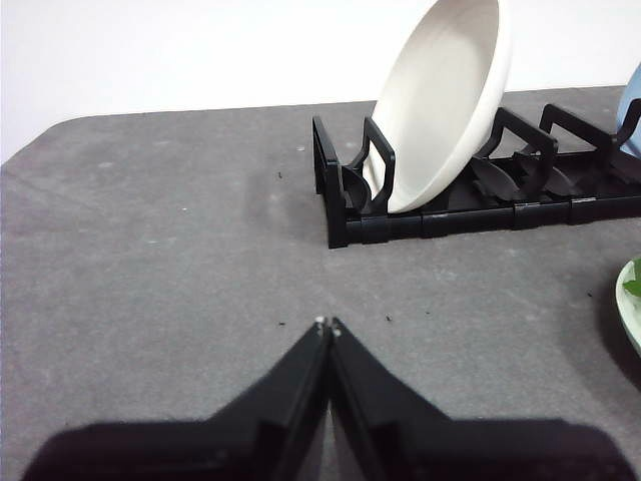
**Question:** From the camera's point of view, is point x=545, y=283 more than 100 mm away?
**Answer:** yes

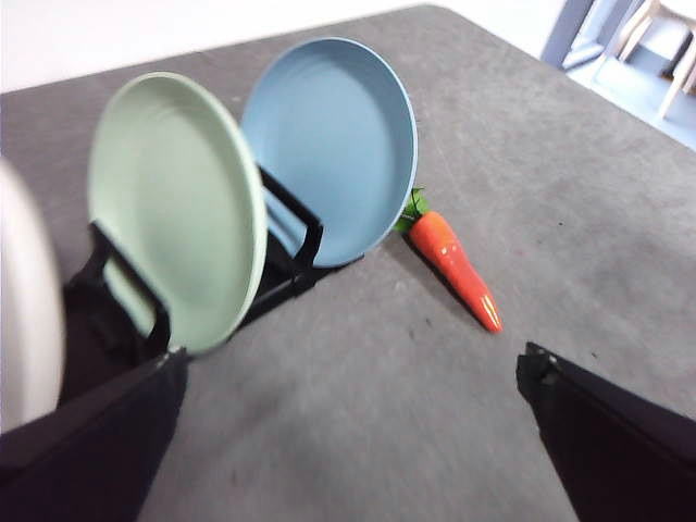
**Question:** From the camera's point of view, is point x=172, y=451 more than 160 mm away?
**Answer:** yes

